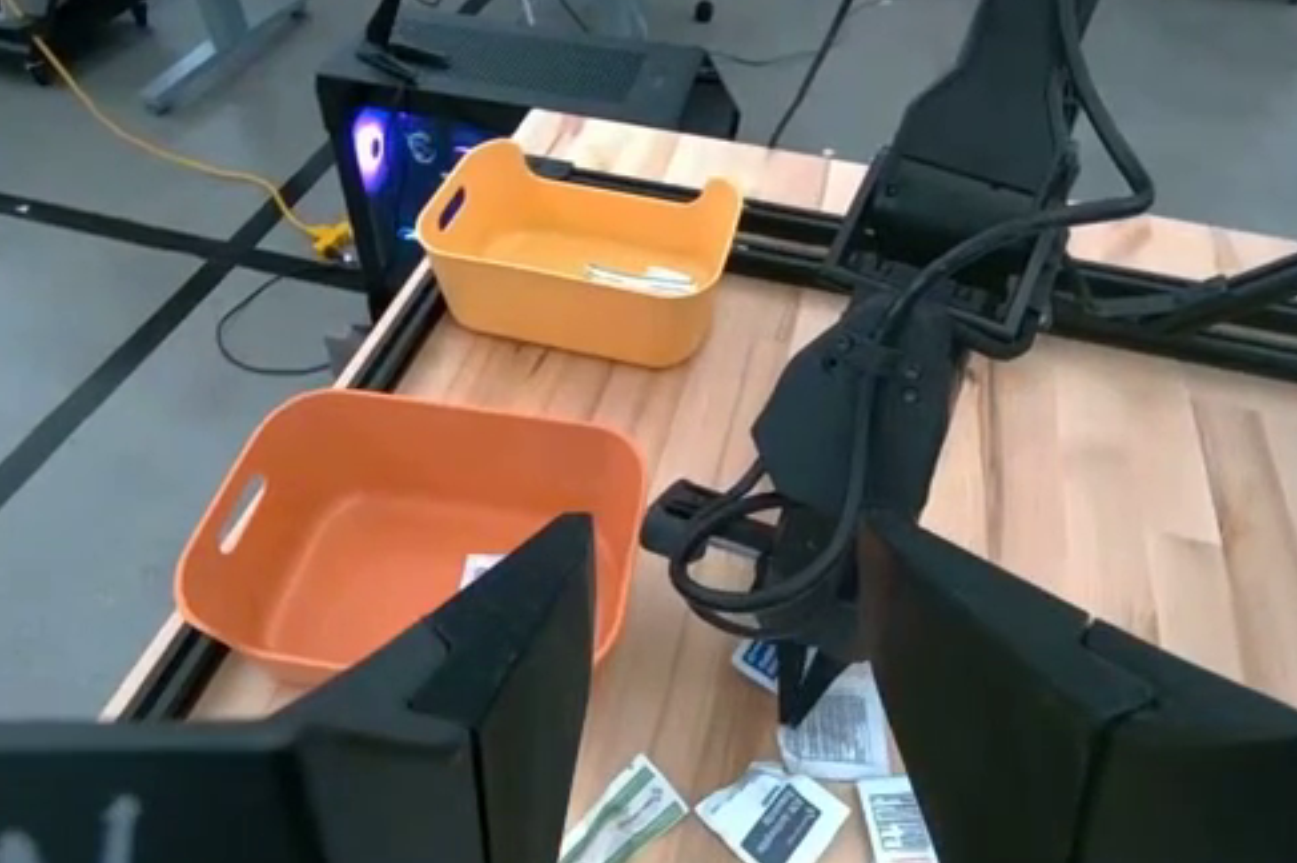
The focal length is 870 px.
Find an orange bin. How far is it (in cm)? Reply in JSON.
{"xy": [637, 254], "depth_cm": 66.4}
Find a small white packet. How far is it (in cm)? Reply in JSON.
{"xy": [637, 811], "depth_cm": 39.4}
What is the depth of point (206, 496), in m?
1.513
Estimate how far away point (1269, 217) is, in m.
2.242
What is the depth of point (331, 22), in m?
2.769
